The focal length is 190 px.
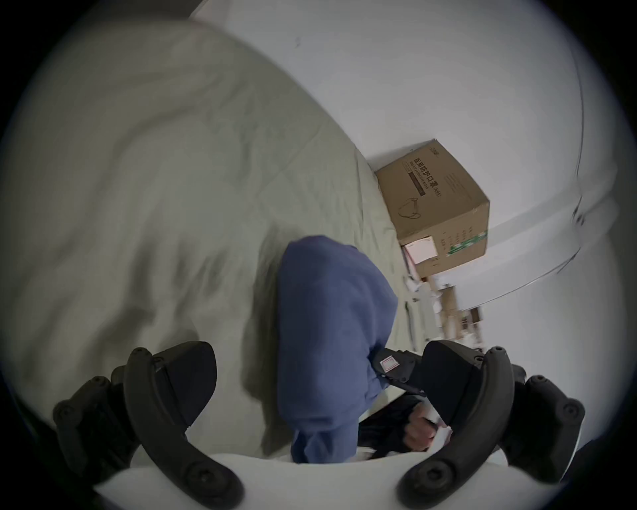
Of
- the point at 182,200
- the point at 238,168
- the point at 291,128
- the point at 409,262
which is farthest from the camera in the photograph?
the point at 409,262

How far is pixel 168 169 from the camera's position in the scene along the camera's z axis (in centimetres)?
11.2

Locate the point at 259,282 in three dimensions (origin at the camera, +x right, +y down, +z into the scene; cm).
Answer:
(-5.0, 2.2, 15.5)

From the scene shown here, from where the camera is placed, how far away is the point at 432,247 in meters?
0.868

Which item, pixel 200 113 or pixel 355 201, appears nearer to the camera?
pixel 200 113

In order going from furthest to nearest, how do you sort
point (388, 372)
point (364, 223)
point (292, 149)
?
point (364, 223)
point (292, 149)
point (388, 372)

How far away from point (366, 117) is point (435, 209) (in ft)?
2.088

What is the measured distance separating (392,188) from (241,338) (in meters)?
1.114

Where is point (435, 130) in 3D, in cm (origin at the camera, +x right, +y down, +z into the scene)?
(74.0, -79.4, 87.9)

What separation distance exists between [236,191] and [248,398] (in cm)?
18.0

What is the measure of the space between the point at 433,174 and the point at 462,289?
229.0 cm

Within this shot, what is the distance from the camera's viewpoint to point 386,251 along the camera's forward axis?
544mm

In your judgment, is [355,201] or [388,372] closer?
[388,372]

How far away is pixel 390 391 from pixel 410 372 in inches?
6.70

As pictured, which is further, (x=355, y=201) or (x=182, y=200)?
(x=355, y=201)

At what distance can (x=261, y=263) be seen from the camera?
0.164 meters

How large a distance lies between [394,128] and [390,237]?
0.752m

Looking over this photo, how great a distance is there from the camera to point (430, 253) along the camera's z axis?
0.919 metres

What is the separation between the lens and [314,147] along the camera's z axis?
39.4cm

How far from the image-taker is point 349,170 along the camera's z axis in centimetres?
56.6

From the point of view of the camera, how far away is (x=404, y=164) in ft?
3.379

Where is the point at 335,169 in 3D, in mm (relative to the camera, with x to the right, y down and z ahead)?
(43, -219, 447)

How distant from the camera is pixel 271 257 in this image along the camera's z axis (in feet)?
0.577
